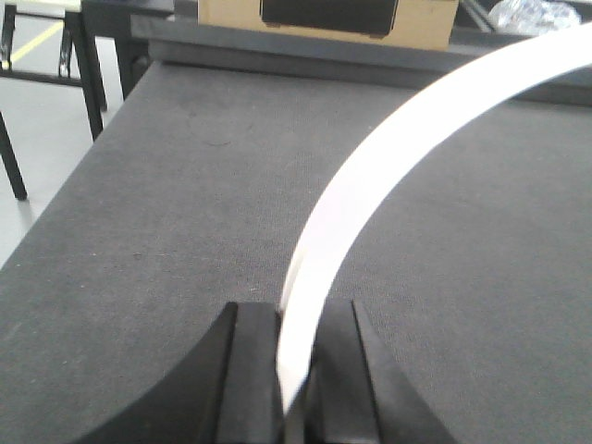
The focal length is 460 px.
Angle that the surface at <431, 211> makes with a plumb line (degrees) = 90
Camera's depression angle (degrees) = 40
